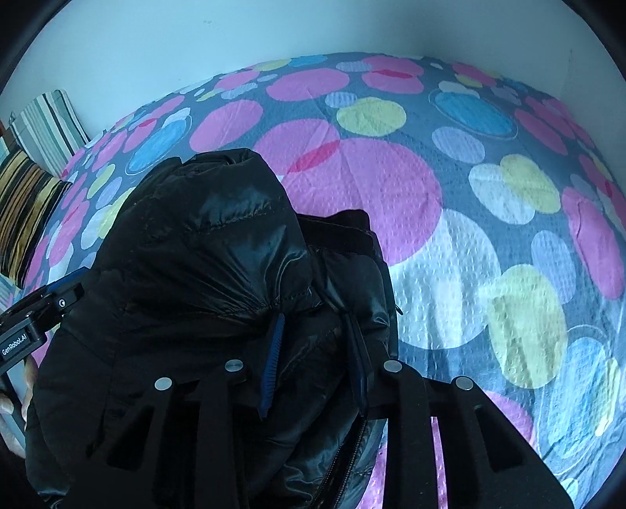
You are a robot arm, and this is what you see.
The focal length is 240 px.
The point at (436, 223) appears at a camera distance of 19.4 cm.
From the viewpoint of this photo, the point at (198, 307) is 10.3 cm away.
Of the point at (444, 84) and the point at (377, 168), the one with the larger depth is the point at (444, 84).
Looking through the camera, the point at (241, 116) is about 33.4 cm away.
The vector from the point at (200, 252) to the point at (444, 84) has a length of 51.0 cm.
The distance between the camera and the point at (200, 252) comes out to 10.3 cm.
